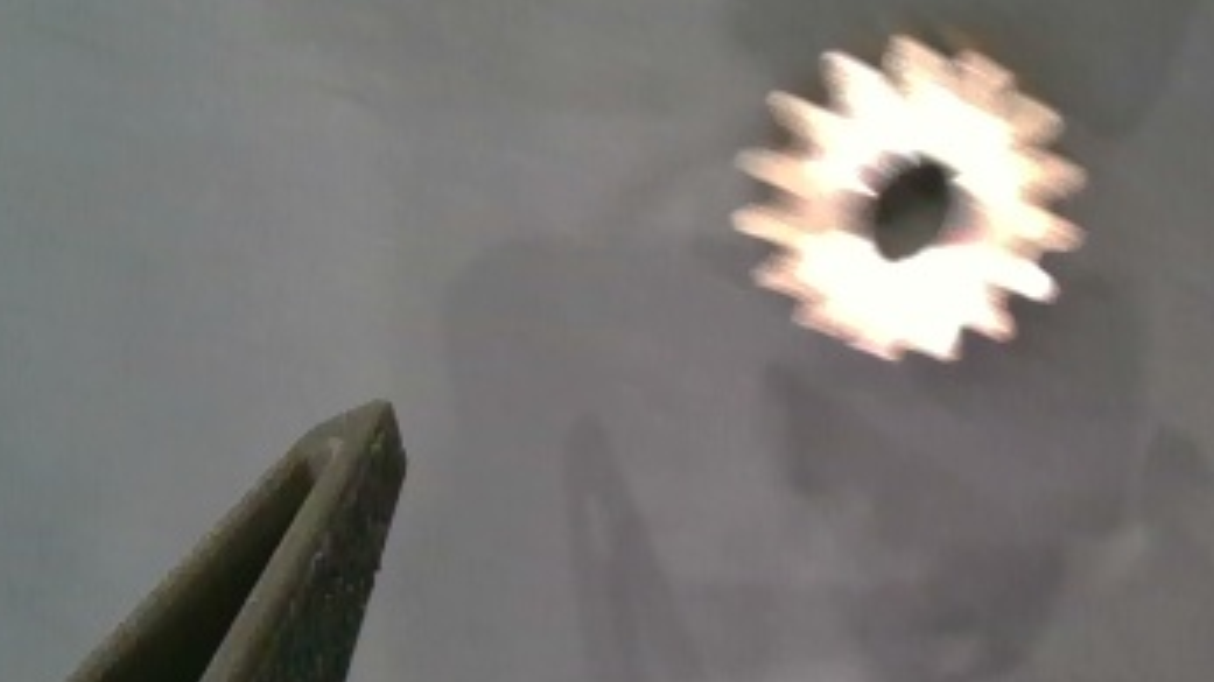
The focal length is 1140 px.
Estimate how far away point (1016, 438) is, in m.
0.195
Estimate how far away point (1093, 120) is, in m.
0.167
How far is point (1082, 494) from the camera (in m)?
0.200
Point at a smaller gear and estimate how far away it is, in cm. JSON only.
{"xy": [918, 173], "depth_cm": 15.3}
